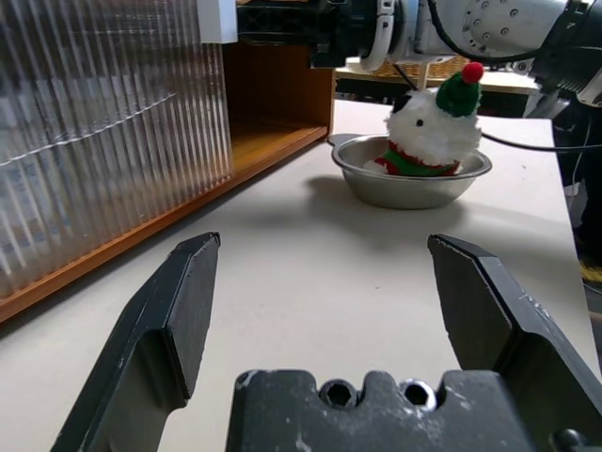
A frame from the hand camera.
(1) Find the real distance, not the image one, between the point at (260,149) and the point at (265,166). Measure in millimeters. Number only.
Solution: 36
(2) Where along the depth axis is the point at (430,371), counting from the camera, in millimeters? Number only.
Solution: 175
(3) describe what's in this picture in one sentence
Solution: a robot gripper is open over a white table, with a wooden cabinet with a ribbed clear door on the left, a fluffy white toy in a green hat sitting in a metal bowl, and another robot arm behind it.
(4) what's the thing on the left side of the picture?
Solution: a wooden cabinet with a ribbed see-through door
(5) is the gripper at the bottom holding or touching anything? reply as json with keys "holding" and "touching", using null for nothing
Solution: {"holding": null, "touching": null}
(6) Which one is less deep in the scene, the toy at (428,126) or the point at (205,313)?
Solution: point at (205,313)
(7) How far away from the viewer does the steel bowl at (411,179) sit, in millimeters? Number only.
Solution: 307
